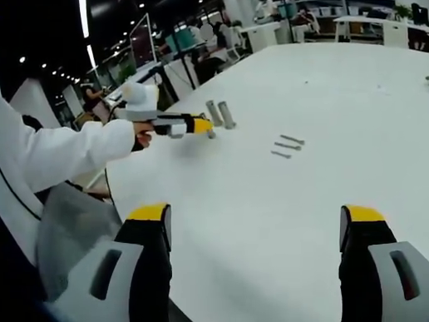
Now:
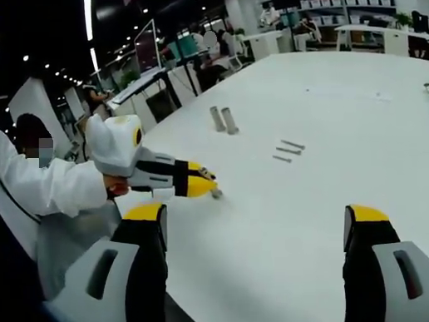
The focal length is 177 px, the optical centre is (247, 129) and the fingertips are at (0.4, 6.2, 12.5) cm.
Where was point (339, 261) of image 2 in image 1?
[335, 262]
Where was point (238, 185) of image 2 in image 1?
[235, 183]
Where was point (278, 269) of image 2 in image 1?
[276, 270]
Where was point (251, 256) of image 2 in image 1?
[249, 256]
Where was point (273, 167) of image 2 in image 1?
[271, 163]
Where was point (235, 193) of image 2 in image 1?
[233, 191]
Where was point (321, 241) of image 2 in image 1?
[318, 241]
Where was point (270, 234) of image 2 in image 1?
[268, 233]
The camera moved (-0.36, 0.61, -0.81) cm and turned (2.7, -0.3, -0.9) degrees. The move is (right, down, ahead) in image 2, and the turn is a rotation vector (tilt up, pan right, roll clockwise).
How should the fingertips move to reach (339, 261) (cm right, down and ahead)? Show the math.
Same point in image 1: (335, 262)
Lens distortion: too large to triangulate
Depth ≈ 13.9 cm
Right of the camera ≈ 10.6 cm
Down from the camera ≈ 15.1 cm
Offset = (right, down, depth) − fingertips = (10.6, 15.1, 13.9) − (0.4, 6.2, 12.5) = (10.2, 8.9, 1.4) cm
Would the fingertips close on that exact spot? no
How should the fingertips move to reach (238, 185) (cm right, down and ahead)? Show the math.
Same point in image 1: (235, 183)
Lens distortion: small
Without the rotation = (235, 183) rotated by (-2.7, 0.3, 0.9) degrees = (235, 192)
Parallax in y = 192 − 185 = 7 px, too small to triangulate
Depth ≈ 28.7 cm
Right of the camera ≈ -1.5 cm
Down from the camera ≈ 9.4 cm
Offset = (right, down, depth) − fingertips = (-1.5, 9.4, 28.7) − (0.4, 6.2, 12.5) = (-1.9, 3.2, 16.2) cm
Would the fingertips close on that exact spot? no
